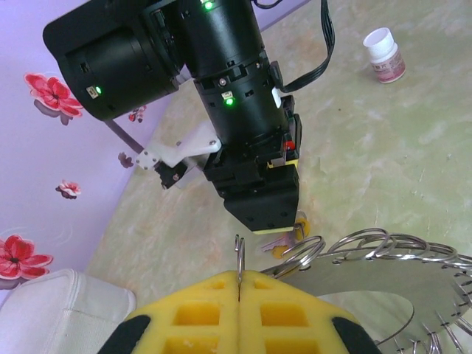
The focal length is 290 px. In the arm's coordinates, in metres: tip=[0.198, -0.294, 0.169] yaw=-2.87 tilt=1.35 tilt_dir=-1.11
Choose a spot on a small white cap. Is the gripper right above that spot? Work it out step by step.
Small white cap: at (379, 42)
Where the gripper would land: below the image
Offset right in the image ≈ 0.090 m
Offset up in the image ≈ 0.247 m
Image right, in the arm's axes = (cos(yaw), sin(yaw)) = (cos(-2.87), sin(-2.87)) = (-0.963, -0.268)
Image up, in the arm's axes = (-sin(yaw), cos(yaw)) = (0.268, -0.963)
Move = offset right × image right + offset up × image up = 0.090 × (-0.963, -0.268) + 0.247 × (0.268, -0.963) = (-0.020, -0.262) m
New position = tip + move = (0.198, -0.294) + (-0.020, -0.262) = (0.178, -0.556) m
Length of the move = √((-0.020)² + (-0.262)²) = 0.263 m
Lined up (within 0.02 m)? 0.263 ≥ 0.02, so no
